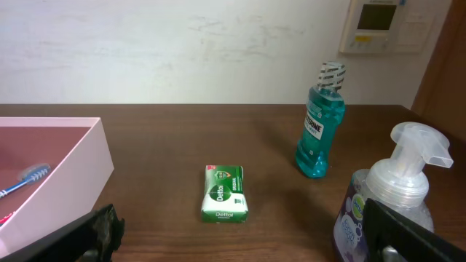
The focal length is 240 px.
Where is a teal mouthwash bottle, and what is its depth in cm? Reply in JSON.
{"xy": [325, 104], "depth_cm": 32.8}
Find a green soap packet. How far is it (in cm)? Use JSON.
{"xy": [223, 208], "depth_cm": 28.5}
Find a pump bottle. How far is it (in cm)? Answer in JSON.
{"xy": [394, 184], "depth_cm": 19.2}
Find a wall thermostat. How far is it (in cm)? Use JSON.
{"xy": [374, 19], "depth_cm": 55.1}
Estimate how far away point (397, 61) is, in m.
0.619
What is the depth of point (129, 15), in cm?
51.3
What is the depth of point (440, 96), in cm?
60.1
